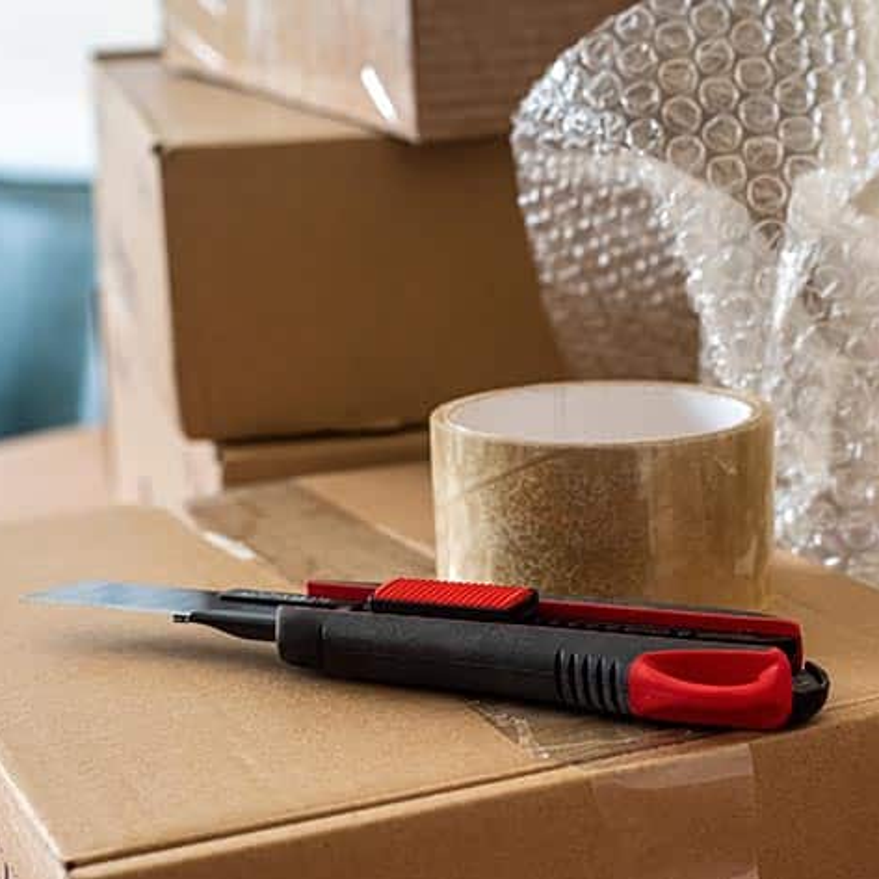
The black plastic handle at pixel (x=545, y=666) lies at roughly 84.8 cm from the camera.
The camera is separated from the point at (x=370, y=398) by 123.9 cm.
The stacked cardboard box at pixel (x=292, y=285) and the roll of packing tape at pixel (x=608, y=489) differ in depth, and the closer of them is the roll of packing tape.
